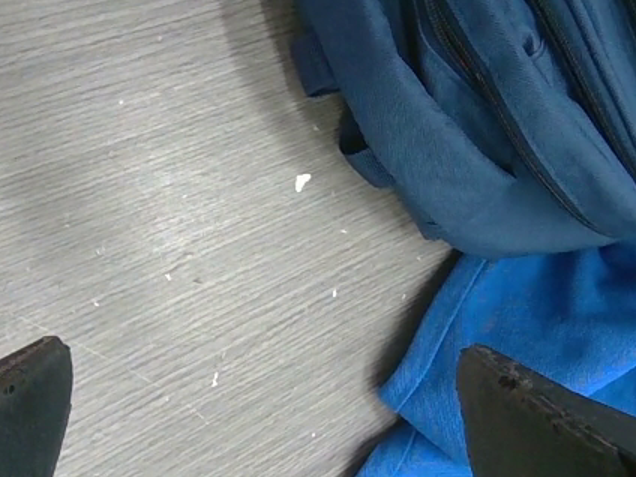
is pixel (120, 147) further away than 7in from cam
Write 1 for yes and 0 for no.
1

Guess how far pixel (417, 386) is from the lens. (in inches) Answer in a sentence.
Measured from the camera, pixel (417, 386) is 14.0in away.

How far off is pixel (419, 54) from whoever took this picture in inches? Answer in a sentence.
Pixel (419, 54) lies at roughly 10.6in from the camera.

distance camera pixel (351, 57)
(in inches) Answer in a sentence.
Seen from the camera, pixel (351, 57) lies at a depth of 10.6in.

